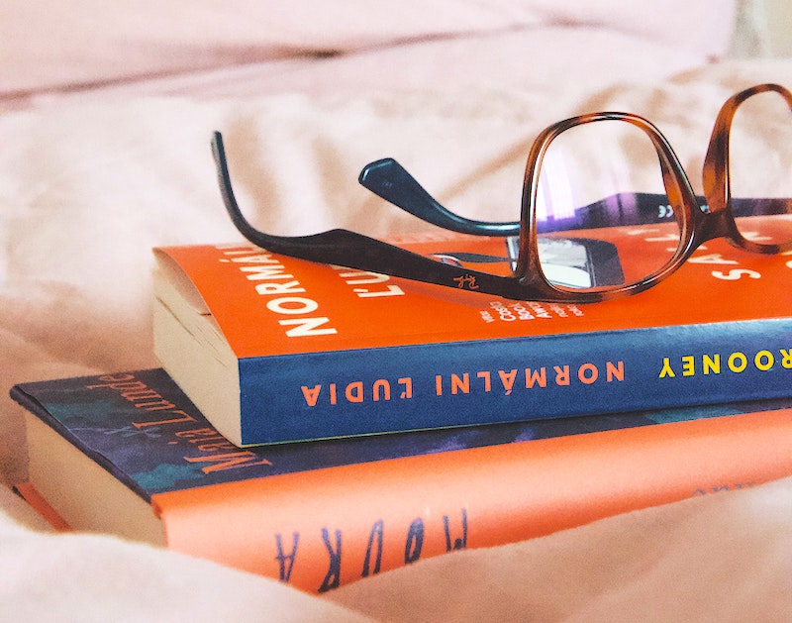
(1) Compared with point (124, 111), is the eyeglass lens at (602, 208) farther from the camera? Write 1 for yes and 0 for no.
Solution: 0
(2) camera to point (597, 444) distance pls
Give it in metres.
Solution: Close to 0.278 metres.
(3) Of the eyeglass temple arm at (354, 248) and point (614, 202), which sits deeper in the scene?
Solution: Point (614, 202) is deeper.
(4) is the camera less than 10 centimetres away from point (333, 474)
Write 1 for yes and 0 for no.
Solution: 0
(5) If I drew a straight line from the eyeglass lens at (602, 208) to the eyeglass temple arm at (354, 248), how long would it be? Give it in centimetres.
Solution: It's about 9.2 centimetres.
